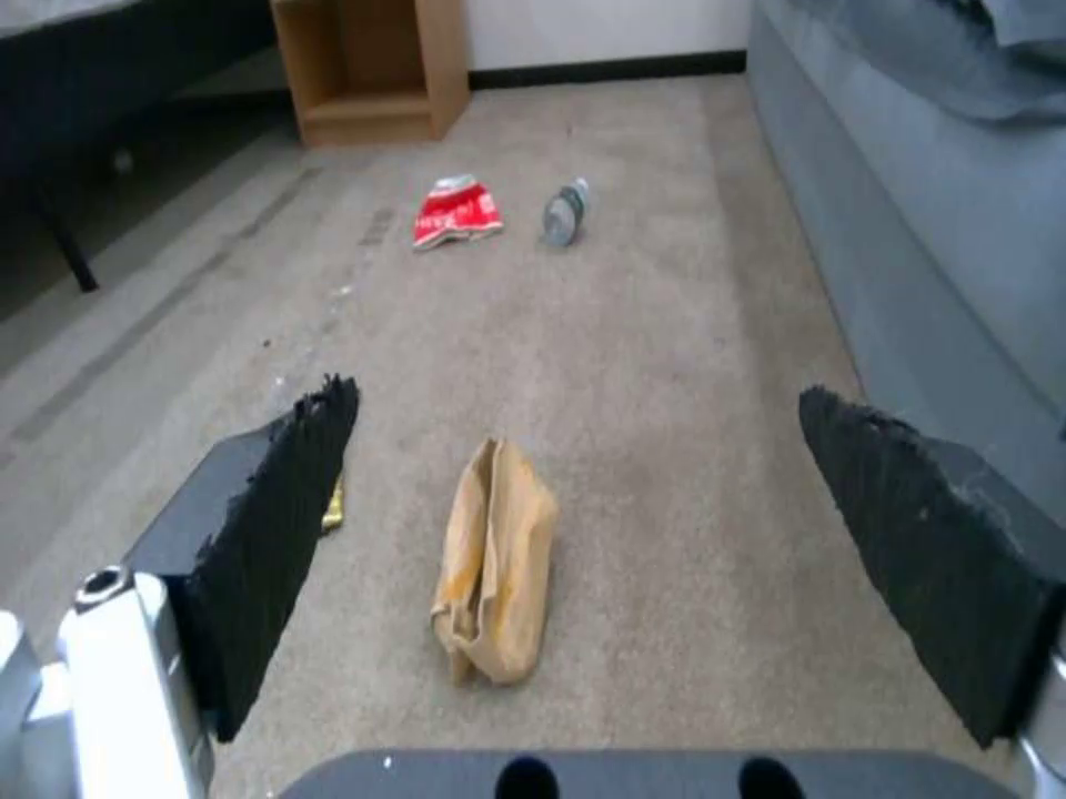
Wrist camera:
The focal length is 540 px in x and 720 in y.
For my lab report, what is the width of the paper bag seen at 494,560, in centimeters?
9.4
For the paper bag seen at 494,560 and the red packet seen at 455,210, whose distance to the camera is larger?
red packet
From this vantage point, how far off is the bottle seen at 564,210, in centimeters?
92.0
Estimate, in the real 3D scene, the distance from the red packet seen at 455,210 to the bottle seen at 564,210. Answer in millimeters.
219
